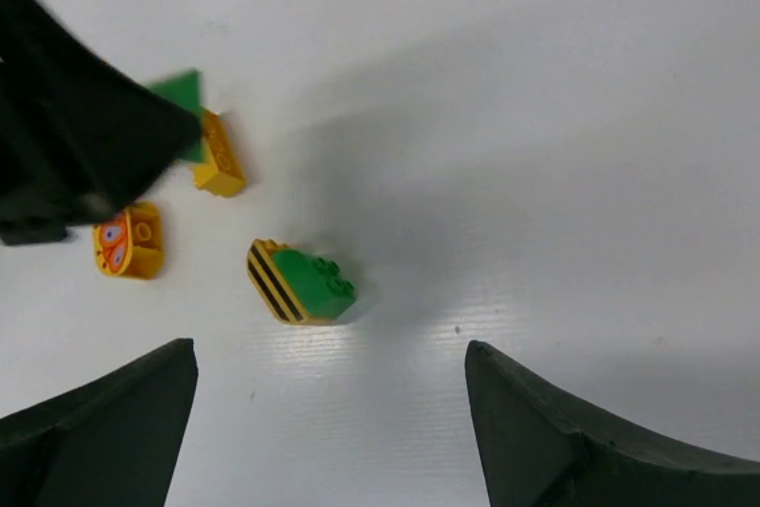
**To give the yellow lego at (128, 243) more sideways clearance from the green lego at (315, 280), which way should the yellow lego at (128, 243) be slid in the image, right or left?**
Left.

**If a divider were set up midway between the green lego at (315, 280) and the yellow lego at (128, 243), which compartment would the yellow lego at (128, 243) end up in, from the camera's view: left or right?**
Left.

